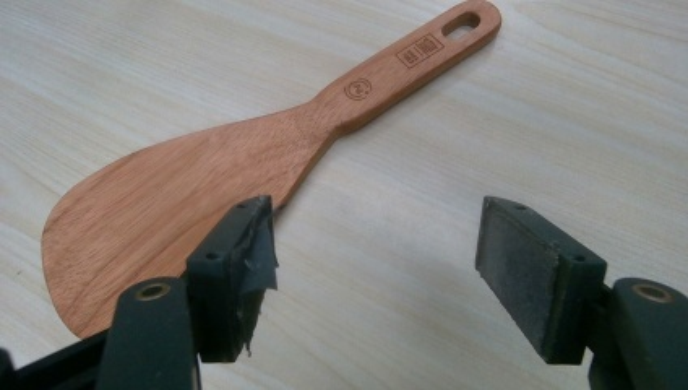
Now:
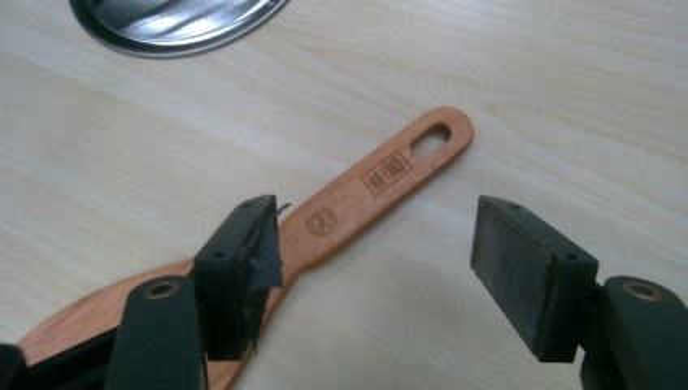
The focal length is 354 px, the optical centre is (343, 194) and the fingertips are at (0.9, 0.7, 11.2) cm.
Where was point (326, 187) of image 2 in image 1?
[364, 62]
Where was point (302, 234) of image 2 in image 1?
[340, 98]
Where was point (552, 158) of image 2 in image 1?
[574, 50]
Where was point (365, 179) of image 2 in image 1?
[400, 55]
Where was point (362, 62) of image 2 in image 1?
out of view
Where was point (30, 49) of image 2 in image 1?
out of view
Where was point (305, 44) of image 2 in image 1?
out of view
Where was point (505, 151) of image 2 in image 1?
[530, 42]
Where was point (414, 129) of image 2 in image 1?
[447, 16]
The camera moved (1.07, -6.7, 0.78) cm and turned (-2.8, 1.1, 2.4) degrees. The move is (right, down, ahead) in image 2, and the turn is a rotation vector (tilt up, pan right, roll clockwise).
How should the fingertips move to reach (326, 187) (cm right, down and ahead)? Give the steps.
In image 1: (364, 62)
Lens distortion: small
Corrected for the turn = (364, 62) rotated by (2.8, -1.1, -2.4) degrees = (352, 41)
Shift in y = 41 - 187 = -146 px
Pixels from centre = 41 - 194 = -153 px
Depth = (focal length * move down - pixels from centre * move ahead) / shift = (354 * (-6.7) - (-153) * 0.78) / (-146) = (-2371.8 - (-119.34)) / (-146) = -2252.46 / (-146) = 15.4 cm
Right of the camera = (x - centre x) * depth / focal length = (326 - 343) * 15.4 / 354 = -0.7 cm
Down from the camera = (y - centre y) * depth / focal length = (187 - 194) * 15.4 / 354 = -0.3 cm
Offset = (right, down, depth) - fingertips = (-0.7, -0.3, 15.4) - (0.9, 0.7, 11.2) = (-1.6, -1.0, 4.2) cm
Between the fingers? no
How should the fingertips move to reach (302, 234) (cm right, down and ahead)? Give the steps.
In image 1: (340, 98)
Lens distortion: small
Corrected for the turn = (340, 98) rotated by (2.8, -1.1, -2.4) degrees = (329, 79)
Shift in y = 79 - 234 = -155 px
Pixels from centre = 79 - 194 = -115 px
Depth = (focal length * move down - pixels from centre * move ahead) / shift = (354 * (-6.7) - (-115) * 0.78) / (-155) = (-2371.8 - (-89.7)) / (-155) = -2282.1 / (-155) = 14.7 cm
Right of the camera = (x - centre x) * depth / focal length = (302 - 343) * 14.7 / 354 = -1.7 cm
Down from the camera = (y - centre y) * depth / focal length = (234 - 194) * 14.7 / 354 = 1.7 cm
Offset = (right, down, depth) - fingertips = (-1.7, 1.7, 14.7) - (0.9, 0.7, 11.2) = (-2.6, 1.0, 3.5) cm
Between the fingers? no
